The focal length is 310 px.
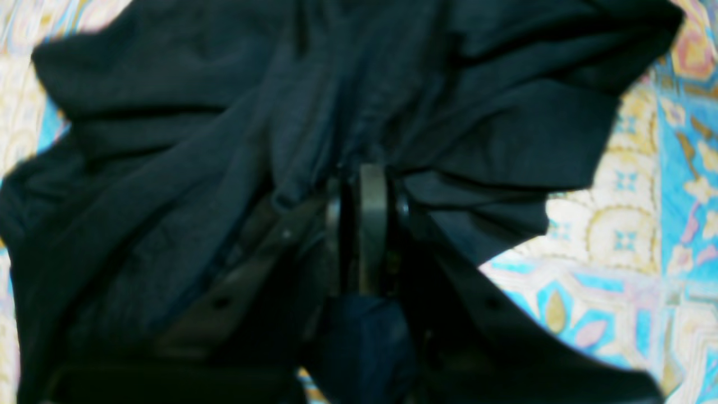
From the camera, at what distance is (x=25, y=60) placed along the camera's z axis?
213 millimetres

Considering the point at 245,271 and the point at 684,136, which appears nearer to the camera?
the point at 245,271

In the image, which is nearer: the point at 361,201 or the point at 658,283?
the point at 361,201

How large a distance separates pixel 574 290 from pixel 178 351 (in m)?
0.165

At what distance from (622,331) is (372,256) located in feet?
0.448

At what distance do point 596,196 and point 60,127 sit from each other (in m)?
0.321

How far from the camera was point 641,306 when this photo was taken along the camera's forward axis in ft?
0.471

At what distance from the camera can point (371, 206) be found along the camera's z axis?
9.2 centimetres

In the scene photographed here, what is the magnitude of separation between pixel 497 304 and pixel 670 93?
17.3 centimetres

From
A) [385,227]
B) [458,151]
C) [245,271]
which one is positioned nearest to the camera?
[245,271]

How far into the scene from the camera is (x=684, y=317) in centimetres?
14.1

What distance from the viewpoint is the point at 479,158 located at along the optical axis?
127mm

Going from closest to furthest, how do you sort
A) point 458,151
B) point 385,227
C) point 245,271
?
point 245,271
point 385,227
point 458,151

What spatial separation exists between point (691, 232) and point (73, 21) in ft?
1.307

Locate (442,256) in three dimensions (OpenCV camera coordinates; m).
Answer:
(0.019, 0.013, 0.075)

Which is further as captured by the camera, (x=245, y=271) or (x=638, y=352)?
(x=638, y=352)

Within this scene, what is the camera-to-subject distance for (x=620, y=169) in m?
0.151

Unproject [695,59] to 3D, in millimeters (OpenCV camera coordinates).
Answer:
(169, -74, 151)

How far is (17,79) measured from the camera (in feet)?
0.691

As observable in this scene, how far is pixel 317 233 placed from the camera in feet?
0.288

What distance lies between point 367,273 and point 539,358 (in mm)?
55

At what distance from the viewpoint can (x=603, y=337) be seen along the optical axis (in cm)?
14.4

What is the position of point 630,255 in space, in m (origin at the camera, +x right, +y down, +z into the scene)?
(0.129, 0.025, 0.147)
